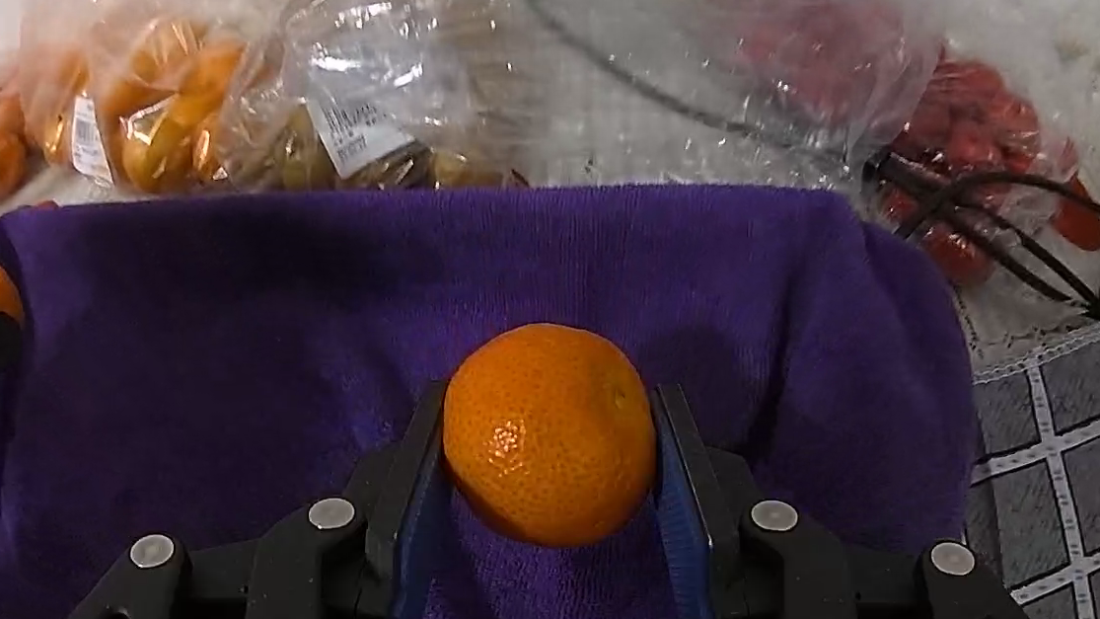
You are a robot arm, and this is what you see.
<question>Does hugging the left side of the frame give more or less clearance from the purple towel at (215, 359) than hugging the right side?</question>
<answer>less</answer>
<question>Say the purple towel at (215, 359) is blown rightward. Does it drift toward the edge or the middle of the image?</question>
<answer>the middle</answer>
